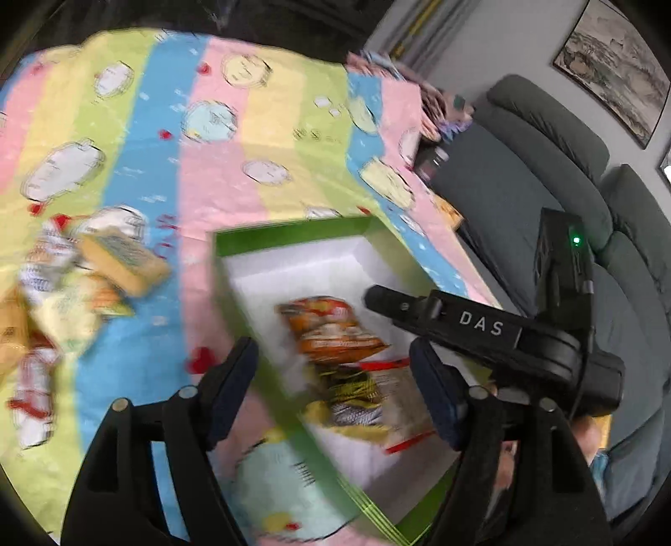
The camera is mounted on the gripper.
pixel x=435, y=258 distance from lens - 19.3 inches
pixel of the dark grey sofa - x=545, y=177
pixel x=451, y=154 camera distance - 26.2 inches
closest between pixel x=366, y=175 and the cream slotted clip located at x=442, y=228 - No cream slotted clip in view
the white-red packet located at x=403, y=391 depth from viewpoint - 9.3 inches
pixel of the orange snack packet - x=336, y=328
nearest pick (the yellow-black packet, pixel x=504, y=338) - Pixel x=504, y=338
